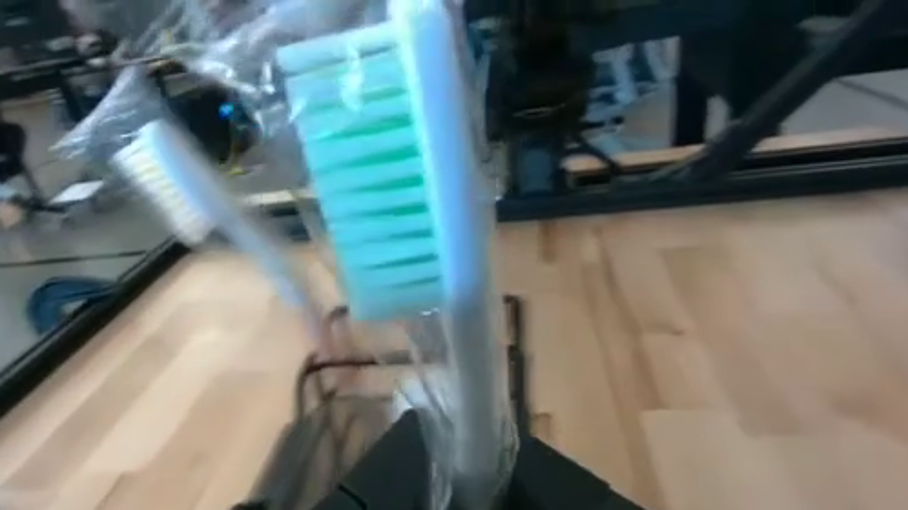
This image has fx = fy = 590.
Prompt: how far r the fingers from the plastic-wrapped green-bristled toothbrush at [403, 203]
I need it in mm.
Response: 49

